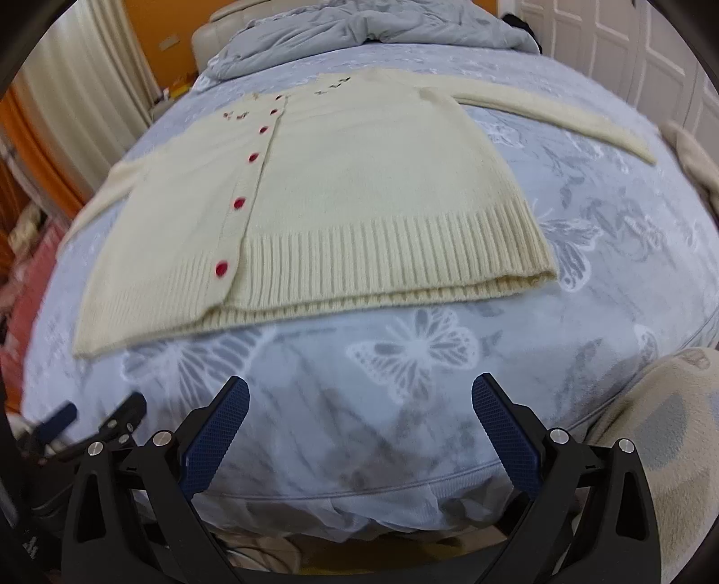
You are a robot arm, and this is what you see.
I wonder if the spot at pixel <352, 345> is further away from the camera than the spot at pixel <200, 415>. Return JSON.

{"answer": true}

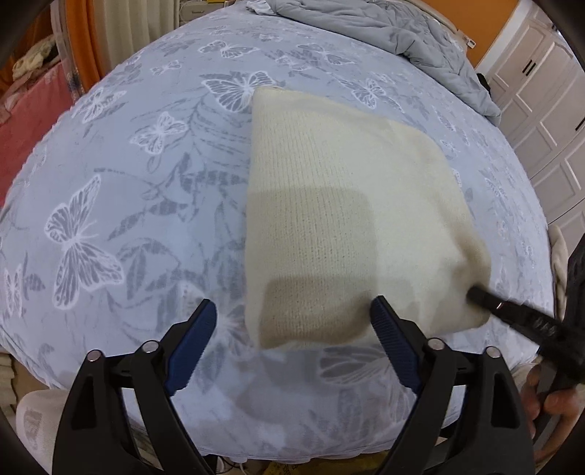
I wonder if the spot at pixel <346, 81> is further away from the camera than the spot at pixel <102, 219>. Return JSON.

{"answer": true}

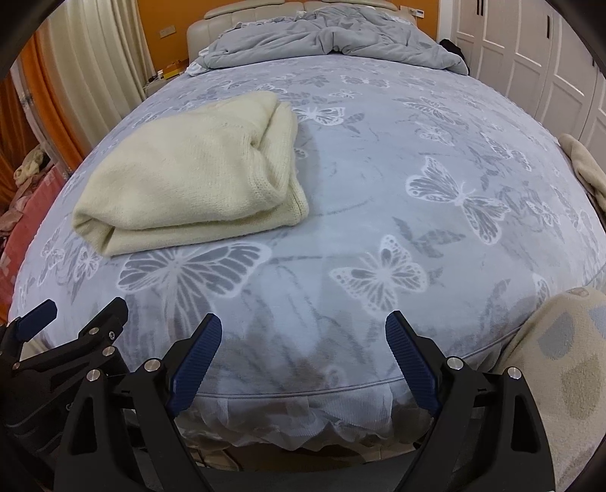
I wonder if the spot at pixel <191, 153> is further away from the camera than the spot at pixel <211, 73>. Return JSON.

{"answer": false}

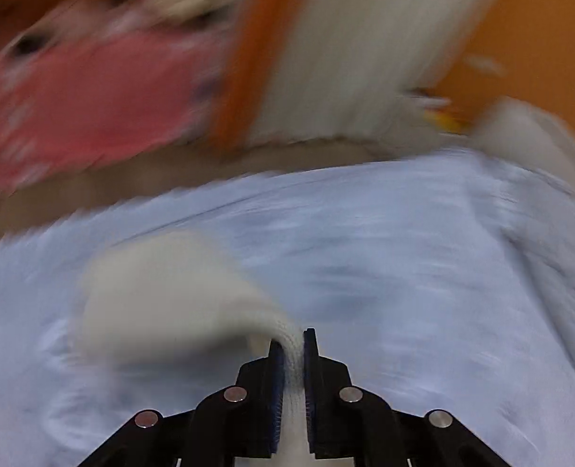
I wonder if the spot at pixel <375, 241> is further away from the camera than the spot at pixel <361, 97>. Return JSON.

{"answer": false}

